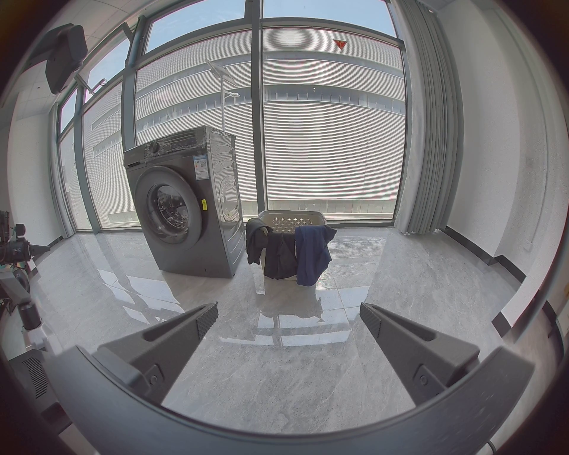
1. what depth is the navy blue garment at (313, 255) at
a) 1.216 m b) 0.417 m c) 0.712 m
c)
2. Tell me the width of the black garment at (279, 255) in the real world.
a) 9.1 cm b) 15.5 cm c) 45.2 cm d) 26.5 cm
b)
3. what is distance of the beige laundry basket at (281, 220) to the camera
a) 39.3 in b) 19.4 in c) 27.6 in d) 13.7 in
a)
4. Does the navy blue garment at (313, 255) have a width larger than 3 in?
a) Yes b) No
a)
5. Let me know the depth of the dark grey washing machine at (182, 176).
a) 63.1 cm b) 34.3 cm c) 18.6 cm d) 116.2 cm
a)
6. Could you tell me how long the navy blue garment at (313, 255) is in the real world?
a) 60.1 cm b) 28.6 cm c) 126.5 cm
b)
